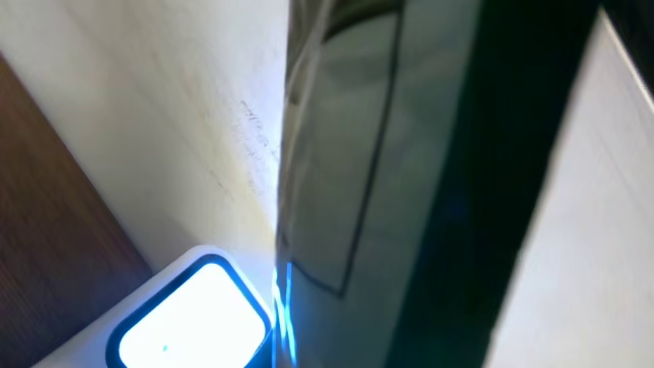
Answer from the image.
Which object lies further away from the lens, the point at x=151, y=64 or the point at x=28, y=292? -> The point at x=151, y=64, I'd say.
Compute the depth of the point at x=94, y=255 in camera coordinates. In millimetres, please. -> Estimated at 243 millimetres.
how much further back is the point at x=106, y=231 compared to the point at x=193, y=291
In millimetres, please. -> The point at x=106, y=231 is farther by 64 millimetres.
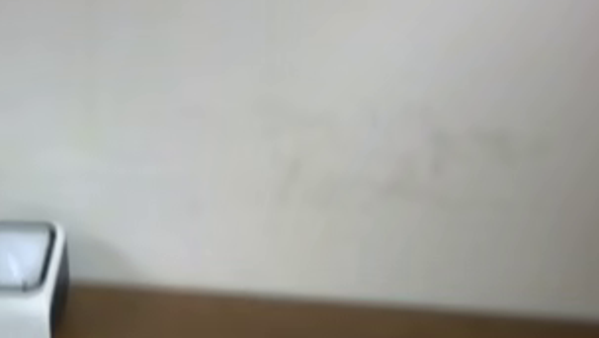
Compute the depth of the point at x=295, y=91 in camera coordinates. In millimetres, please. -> Estimated at 602 millimetres.
